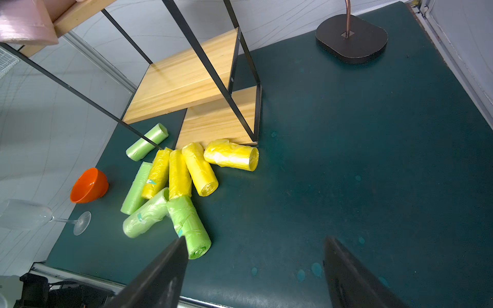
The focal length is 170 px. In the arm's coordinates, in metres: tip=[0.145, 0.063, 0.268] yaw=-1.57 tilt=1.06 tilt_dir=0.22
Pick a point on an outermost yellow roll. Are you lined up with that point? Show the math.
Outermost yellow roll: pixel (202, 174)
Where the gripper would land if lowered vertically: (306, 262)
Error right in the image ~ -0.210 m
Error up in the image ~ 0.168 m
Image right, in the arm's axes = (cos(yaw), sin(yaw)) = (cos(-1.57), sin(-1.57)) = (0.001, -1.000)
Image up, in the arm's axes = (-sin(yaw), cos(yaw)) = (1.000, 0.001)
Move = error right * image right + error up * image up = -0.210 * (0.001, -1.000) + 0.168 * (1.000, 0.001) = (0.168, 0.210) m
New position = tip + move = (0.145, 0.063) + (0.168, 0.210) = (0.313, 0.273) m
Distance to move = sqrt(0.168**2 + 0.210**2) = 0.269 m
Lined up (within 0.02 m)? 0.269 >= 0.02, so no
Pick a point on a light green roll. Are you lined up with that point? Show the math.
Light green roll: pixel (189, 227)
Where the gripper would land if lowered vertically: (306, 262)
Error right in the image ~ -0.225 m
Error up in the image ~ 0.057 m
Image right, in the arm's axes = (cos(yaw), sin(yaw)) = (cos(-1.57), sin(-1.57)) = (0.001, -1.000)
Image up, in the arm's axes = (-sin(yaw), cos(yaw)) = (1.000, 0.001)
Move = error right * image right + error up * image up = -0.225 * (0.001, -1.000) + 0.057 * (1.000, 0.001) = (0.057, 0.225) m
New position = tip + move = (0.145, 0.063) + (0.057, 0.225) = (0.202, 0.288) m
Distance to move = sqrt(0.057**2 + 0.225**2) = 0.232 m
Lined up (within 0.02 m)? 0.232 >= 0.02, so no
